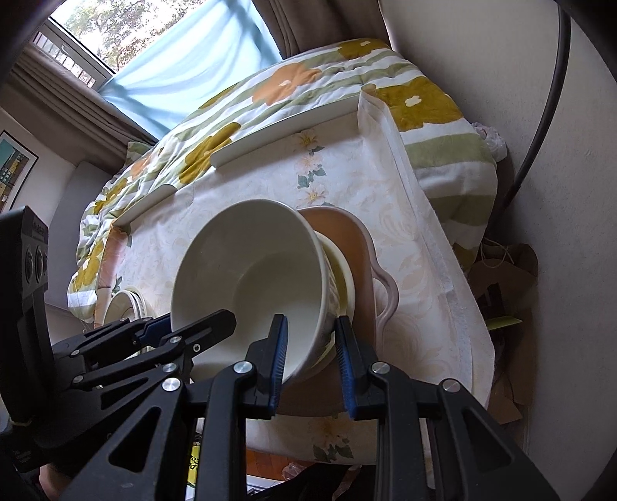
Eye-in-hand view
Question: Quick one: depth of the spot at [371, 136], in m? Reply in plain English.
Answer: Roughly 0.226 m.

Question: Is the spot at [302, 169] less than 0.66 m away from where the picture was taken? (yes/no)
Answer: yes

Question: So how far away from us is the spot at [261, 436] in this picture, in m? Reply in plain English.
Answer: 0.174 m.

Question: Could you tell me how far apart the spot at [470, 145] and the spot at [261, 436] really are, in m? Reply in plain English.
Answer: approx 0.565 m

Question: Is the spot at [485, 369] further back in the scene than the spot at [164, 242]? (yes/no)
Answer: no

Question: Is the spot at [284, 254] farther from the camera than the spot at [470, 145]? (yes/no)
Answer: no

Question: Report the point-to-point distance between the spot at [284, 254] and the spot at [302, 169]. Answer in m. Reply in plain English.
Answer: approx 0.159 m

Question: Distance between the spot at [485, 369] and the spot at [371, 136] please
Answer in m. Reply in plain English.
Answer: Looks like 0.241 m.

